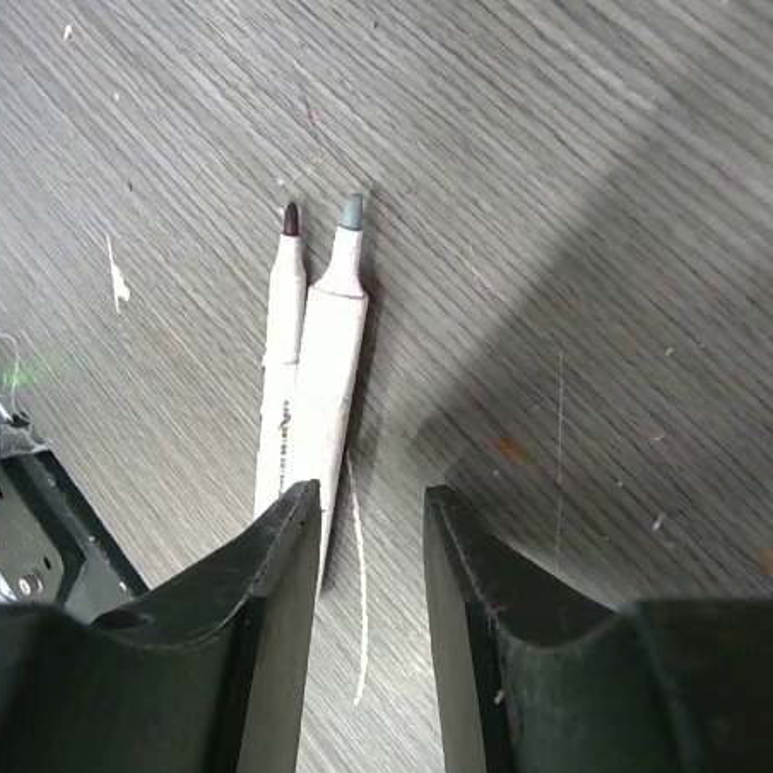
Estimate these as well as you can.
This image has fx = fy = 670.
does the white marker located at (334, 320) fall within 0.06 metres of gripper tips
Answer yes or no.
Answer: yes
